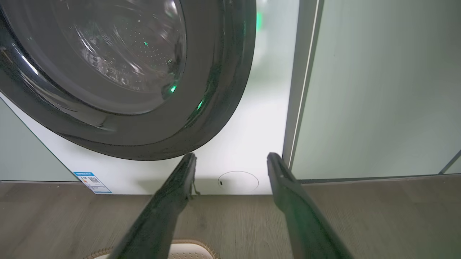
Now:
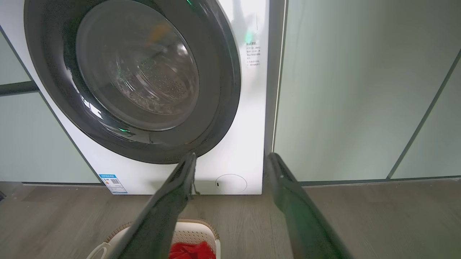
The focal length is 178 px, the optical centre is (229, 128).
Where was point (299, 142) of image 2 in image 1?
[333, 128]
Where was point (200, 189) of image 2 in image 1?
[200, 188]
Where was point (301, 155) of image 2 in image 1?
[333, 146]
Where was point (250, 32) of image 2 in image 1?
out of view
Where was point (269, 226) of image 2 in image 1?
[287, 236]
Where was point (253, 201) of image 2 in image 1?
[266, 202]
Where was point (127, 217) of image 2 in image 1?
[112, 223]
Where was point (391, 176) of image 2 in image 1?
[445, 171]
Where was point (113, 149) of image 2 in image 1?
[78, 143]
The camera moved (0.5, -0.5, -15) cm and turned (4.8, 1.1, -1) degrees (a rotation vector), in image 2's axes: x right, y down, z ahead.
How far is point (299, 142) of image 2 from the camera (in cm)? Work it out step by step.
Same point in image 1: (333, 128)
Lens distortion: small
With the camera's turn undone = (333, 128) rotated by (-4.8, -1.1, 1) degrees = (329, 145)
Shift in x = 329 − 299 = 30 px
Pixels from centre = 329 − 229 = 100 px
Depth = (focal length × move right − pixels from centre × move ahead) / shift = (178 × 0.5 − 100 × (-15)) / 30 = (89 − (-1500)) / 30 = 1589 / 30 = 53.0 cm
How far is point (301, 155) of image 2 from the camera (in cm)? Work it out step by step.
Same point in image 1: (333, 146)
Lens distortion: small
With the camera's turn undone = (333, 146) rotated by (-4.8, -1.1, 1) degrees = (329, 163)
Shift in x = 329 − 301 = 28 px
Pixels from centre = 329 − 229 = 100 px
Depth = (focal length × move right − pixels from centre × move ahead) / shift = (178 × 0.5 − 100 × (-15)) / 28 = (89 − (-1500)) / 28 = 1589 / 28 = 56.8 cm
